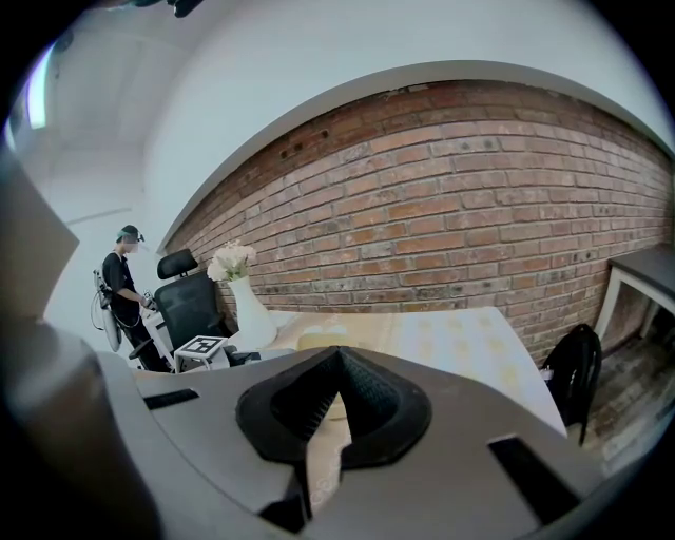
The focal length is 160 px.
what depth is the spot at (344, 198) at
55.5 centimetres

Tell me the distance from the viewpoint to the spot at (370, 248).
57.1 centimetres

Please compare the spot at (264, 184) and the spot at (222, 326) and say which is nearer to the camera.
the spot at (264, 184)

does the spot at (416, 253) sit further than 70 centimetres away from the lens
no

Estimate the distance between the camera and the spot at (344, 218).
57.5 centimetres

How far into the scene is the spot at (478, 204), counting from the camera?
39.3 centimetres

